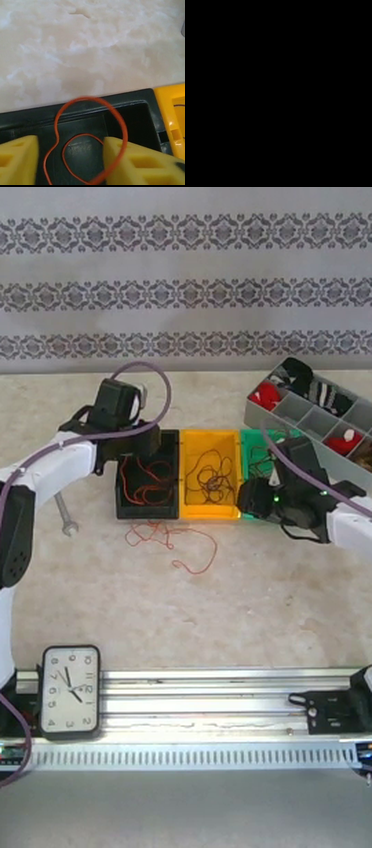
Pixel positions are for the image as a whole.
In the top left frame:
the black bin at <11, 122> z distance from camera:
0.099 m.
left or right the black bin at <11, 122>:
Left.
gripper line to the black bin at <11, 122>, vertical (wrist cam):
0.008 m up.
